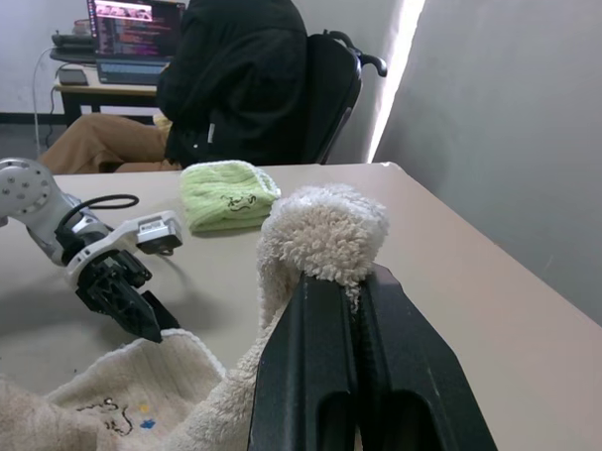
Seen from the camera, the point at (277, 11) lies at a depth of 38 in.
In terms of distance to the camera, between the point at (423, 324) and the point at (104, 136) the larger belongs to the point at (104, 136).
From where the picture was taken, the point at (162, 245) is about 15 in away.
The z-distance from the camera to the point at (275, 271) is 4 in.
In the depth comparison of the point at (261, 19) and the point at (205, 177), the closer one is the point at (205, 177).
